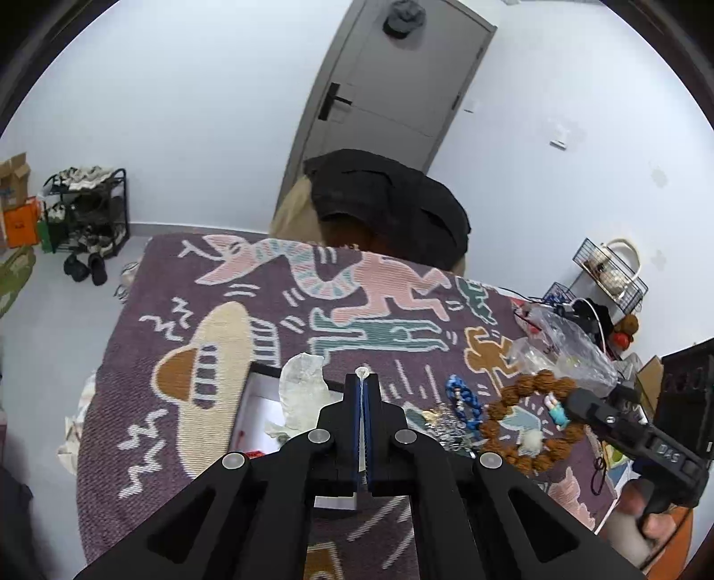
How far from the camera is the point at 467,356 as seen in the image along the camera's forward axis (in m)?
0.424

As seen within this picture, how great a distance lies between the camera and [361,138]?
138.3 centimetres

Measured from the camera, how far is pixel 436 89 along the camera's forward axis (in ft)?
3.979

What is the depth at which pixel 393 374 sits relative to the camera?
1.134 ft

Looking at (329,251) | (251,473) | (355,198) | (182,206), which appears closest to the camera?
(251,473)

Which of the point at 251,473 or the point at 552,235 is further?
the point at 552,235

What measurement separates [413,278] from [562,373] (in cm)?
34.0

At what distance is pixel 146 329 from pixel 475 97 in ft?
6.119

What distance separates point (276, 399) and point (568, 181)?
3.987 ft

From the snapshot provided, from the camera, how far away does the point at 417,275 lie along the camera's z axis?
0.506 metres

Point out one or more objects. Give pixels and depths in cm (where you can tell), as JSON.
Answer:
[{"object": "blue bead bracelet", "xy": [464, 397]}, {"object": "purple patterned cloth", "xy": [179, 357], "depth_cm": 24.6}, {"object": "clear plastic bag", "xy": [558, 348]}, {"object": "open white jewelry box", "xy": [259, 411], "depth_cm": 24.2}, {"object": "black garment", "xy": [388, 210], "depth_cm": 65.1}, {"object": "small figurine", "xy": [556, 408]}]

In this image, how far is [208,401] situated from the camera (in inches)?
9.04

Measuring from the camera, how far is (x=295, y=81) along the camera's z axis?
104.1 centimetres

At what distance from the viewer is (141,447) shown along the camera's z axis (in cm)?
16.2

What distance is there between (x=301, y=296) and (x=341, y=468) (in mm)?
335

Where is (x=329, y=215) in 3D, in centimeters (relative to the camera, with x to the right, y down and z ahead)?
(-6.7, -21.0, 58.5)

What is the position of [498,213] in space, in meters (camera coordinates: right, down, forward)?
(0.659, -0.461, 1.128)

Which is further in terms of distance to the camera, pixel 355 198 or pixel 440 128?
pixel 440 128
